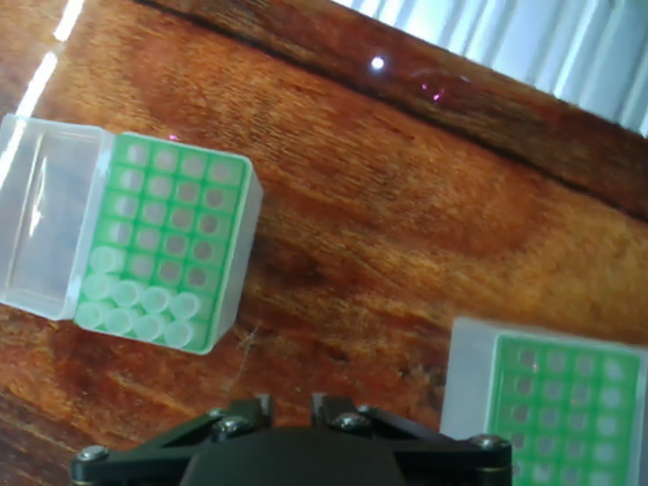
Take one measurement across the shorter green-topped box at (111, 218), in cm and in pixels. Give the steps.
Real span ≈ 12.2 cm
Opposite edges: (87, 329), (130, 134)
Span in the image = sqrt((130 - 87)^2 + (329 - 134)^2) = 200 px
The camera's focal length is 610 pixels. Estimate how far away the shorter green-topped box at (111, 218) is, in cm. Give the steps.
Distance = focal length * real span / span in the image = 610 * 12.2 / 200 = 37.2 cm
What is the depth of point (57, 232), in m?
0.472
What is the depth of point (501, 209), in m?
0.513
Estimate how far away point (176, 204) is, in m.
0.376
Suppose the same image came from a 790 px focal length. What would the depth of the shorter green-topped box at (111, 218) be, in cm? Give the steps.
Distance = focal length * real span / span in the image = 790 * 12.2 / 200 = 48.2 cm
